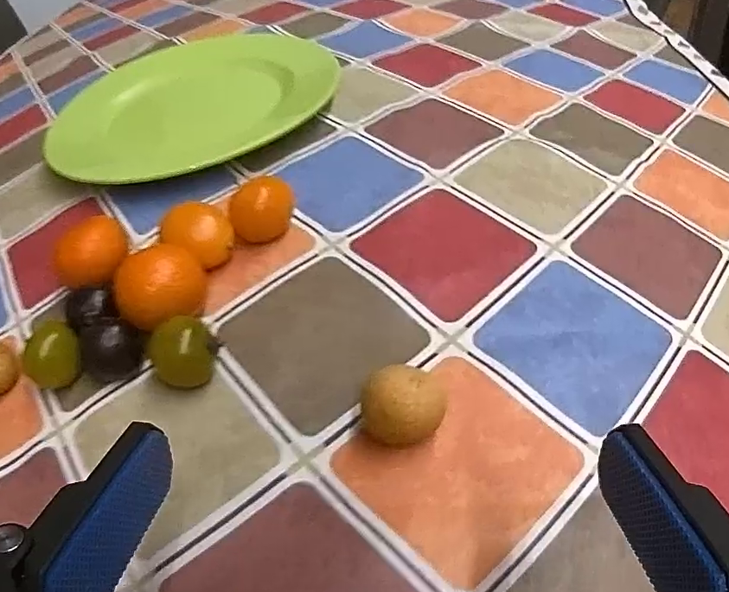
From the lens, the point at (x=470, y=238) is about 250 mm away.
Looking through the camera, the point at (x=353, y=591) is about 148 mm away.
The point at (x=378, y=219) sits 269 mm from the camera.
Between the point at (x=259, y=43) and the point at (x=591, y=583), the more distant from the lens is the point at (x=259, y=43).
